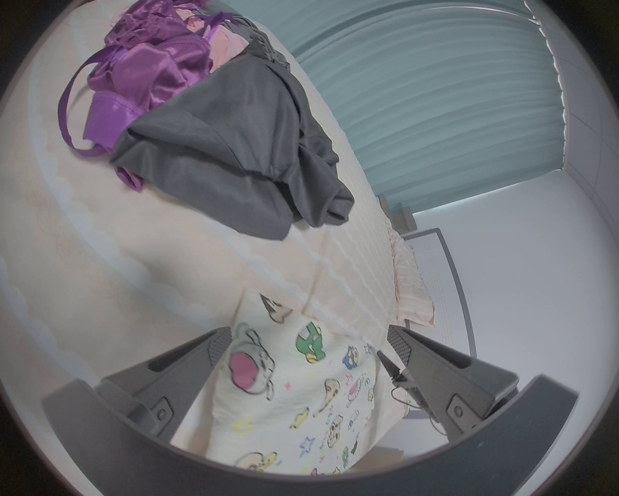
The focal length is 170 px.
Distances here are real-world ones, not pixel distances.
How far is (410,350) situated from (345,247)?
0.325 m

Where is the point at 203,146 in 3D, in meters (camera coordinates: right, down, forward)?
(-0.069, -0.067, 0.089)

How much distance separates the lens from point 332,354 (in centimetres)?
19.5

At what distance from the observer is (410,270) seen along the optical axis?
102.7 cm

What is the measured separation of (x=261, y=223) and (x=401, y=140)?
148.9cm

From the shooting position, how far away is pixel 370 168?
1358 mm

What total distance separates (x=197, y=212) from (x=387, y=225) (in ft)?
4.237

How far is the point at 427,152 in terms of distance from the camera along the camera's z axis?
1.110 meters

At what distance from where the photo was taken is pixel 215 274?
132 mm

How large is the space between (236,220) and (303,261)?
11.7 centimetres

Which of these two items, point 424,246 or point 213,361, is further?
point 424,246

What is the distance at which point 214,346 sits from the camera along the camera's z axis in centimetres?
7.4

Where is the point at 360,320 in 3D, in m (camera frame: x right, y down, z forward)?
(0.121, 0.168, 0.362)

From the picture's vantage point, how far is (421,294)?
94.2cm

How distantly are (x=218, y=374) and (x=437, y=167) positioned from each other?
1.825m

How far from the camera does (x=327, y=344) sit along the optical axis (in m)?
0.195

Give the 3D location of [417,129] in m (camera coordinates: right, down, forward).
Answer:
(0.852, -0.931, 0.999)

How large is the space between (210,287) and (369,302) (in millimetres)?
422

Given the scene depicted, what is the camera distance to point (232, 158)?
4.39 inches

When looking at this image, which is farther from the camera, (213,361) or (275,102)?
(275,102)

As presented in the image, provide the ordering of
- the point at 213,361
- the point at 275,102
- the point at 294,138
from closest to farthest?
the point at 213,361, the point at 275,102, the point at 294,138

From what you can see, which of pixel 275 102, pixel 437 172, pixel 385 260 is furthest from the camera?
pixel 437 172

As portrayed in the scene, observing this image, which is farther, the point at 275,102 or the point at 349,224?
the point at 349,224
